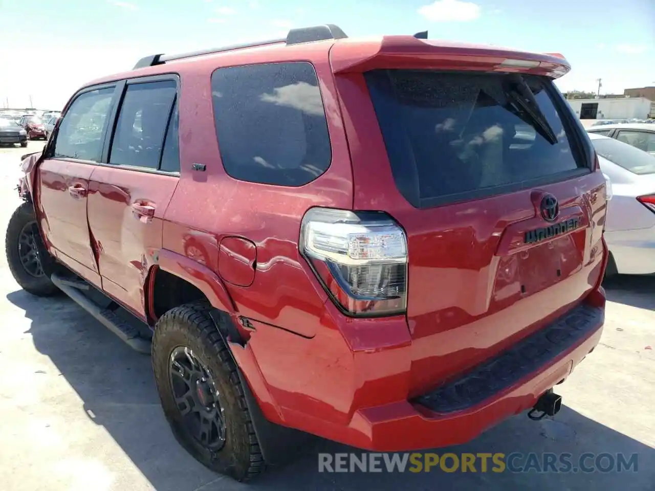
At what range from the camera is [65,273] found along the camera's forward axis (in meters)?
4.64

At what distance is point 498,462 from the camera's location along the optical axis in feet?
8.61

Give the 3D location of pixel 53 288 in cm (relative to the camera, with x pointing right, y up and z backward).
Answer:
(-258, -41, -479)

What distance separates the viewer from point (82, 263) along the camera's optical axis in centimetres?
357

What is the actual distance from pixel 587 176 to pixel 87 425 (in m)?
3.04

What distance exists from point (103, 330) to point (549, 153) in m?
3.61

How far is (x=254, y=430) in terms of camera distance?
2141 millimetres

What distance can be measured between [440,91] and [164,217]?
138 centimetres

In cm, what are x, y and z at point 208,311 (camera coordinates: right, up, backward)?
(-55, -30, -232)

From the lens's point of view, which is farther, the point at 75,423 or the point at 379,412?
the point at 75,423

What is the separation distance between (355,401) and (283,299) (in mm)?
437

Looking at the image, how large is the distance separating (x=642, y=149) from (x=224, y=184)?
6.45m

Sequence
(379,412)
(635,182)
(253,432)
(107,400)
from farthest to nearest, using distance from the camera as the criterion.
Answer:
(635,182), (107,400), (253,432), (379,412)

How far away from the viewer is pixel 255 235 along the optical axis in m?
1.92

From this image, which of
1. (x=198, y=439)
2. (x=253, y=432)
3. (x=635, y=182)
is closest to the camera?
(x=253, y=432)

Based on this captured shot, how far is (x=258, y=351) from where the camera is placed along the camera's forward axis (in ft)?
6.52

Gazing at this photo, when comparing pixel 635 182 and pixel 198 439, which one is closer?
pixel 198 439

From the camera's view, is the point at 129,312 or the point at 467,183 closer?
the point at 467,183

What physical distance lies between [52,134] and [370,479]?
11.9 ft

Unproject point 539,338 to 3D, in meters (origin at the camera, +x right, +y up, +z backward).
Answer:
(0.96, -0.42, -2.30)

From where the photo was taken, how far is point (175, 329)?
2418mm

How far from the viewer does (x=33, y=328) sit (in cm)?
422

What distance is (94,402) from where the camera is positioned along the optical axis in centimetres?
315
